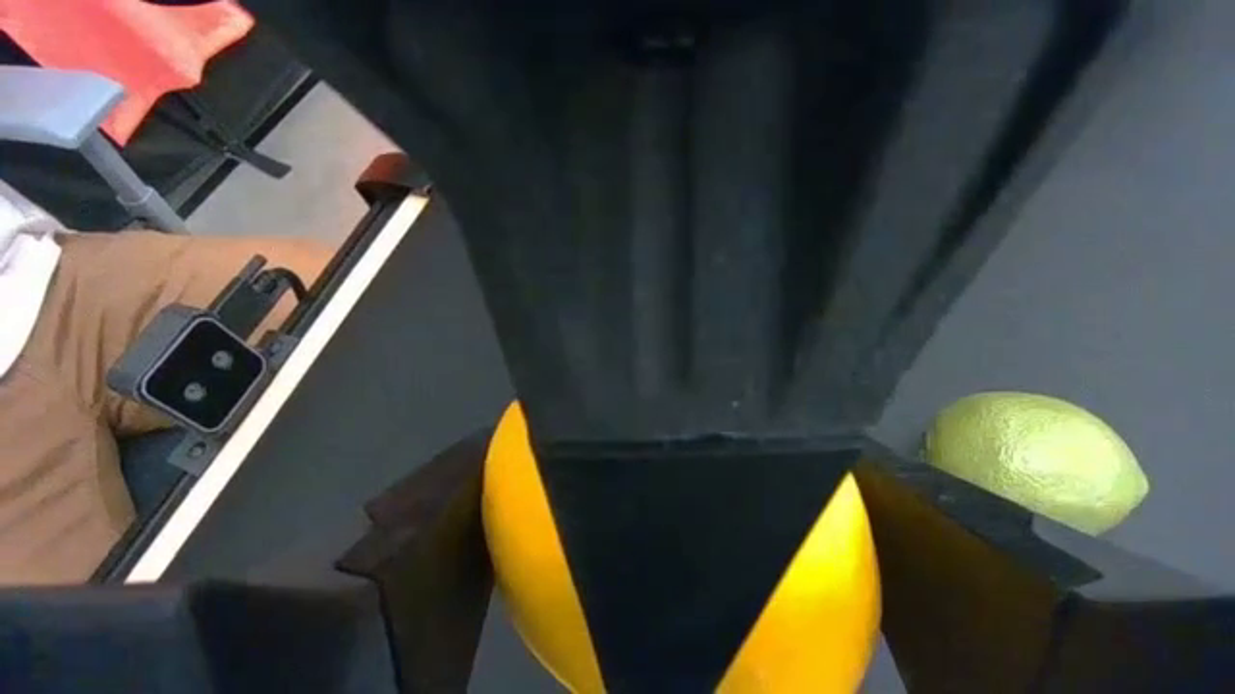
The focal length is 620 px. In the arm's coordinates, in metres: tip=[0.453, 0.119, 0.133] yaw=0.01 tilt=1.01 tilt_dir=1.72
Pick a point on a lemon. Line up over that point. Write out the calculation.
Lemon: pixel (1023, 444)
Where the gripper would land: (738, 626)
Error right in the image ≈ 0.089 m
Error up in the image ≈ 0.036 m
Image right, in the arm's axes = (cos(yaw), sin(yaw)) = (cos(0.01), sin(0.01)) = (1.000, 0.010)
Image up, in the arm's axes = (-sin(yaw), cos(yaw)) = (-0.010, 1.000)
Move = error right × image right + error up × image up = 0.089 × (1.000, 0.010) + 0.036 × (-0.010, 1.000) = (0.089, 0.037) m
Target = tip + move = (0.453, 0.119) + (0.089, 0.037) = (0.542, 0.156) m
Distance to move = √(0.089² + 0.037²) = 0.096 m
Already lined up (within 0.02 m)? 0.096 ≥ 0.02, so no
